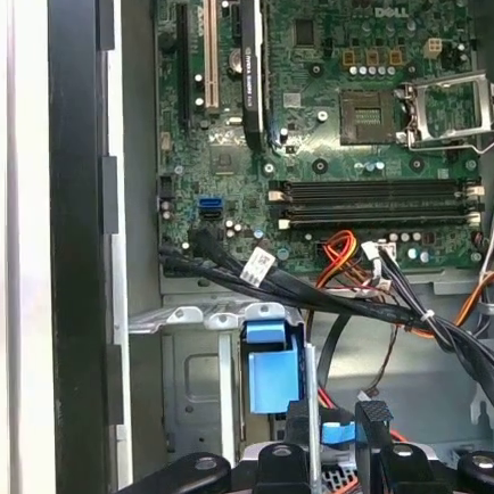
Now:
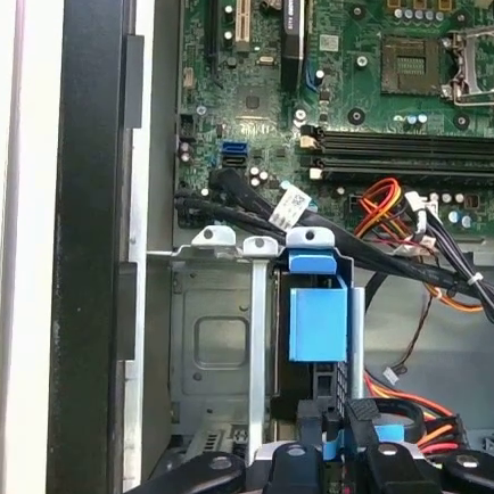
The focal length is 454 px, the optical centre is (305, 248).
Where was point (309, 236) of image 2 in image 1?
[263, 309]
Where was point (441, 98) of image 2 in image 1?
[396, 144]
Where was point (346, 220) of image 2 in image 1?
[315, 261]
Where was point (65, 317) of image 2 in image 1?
[65, 395]
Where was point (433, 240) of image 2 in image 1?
[389, 282]
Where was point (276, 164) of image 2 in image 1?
[249, 214]
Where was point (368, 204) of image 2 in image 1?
[331, 252]
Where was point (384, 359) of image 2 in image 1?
[357, 383]
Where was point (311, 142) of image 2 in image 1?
[278, 196]
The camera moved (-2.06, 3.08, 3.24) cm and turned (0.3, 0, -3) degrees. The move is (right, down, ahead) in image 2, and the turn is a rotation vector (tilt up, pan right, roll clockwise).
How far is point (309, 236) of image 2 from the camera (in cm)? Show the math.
In image 1: (263, 309)
Lens distortion: small
Without the rotation = (263, 309) rotated by (-0.3, 0, 3) degrees = (260, 309)
Disparity in y = 309 - 236 = 73 px
Pixels from centre = 309 - 248 = 61 px
Depth = (focal length * move down - pixels from centre * move ahead) / disparity = (454 * 3.08 - 61 * 3.24) / 73 = (1398.32 - 197.64) / 73 = 1200.68 / 73 = 16.4 cm
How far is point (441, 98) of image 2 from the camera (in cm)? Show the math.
In image 1: (396, 144)
Lens distortion: small
Without the rotation = (396, 144) rotated by (-0.3, 0, 3) degrees = (401, 151)
Disparity in y = 151 - 98 = 53 px
Pixels from centre = 151 - 248 = -97 px
Depth = (focal length * move down - pixels from centre * move ahead) / disparity = (454 * 3.08 - (-97) * 3.24) / 53 = (1398.32 - (-314.28)) / 53 = 1712.6 / 53 = 32.3 cm
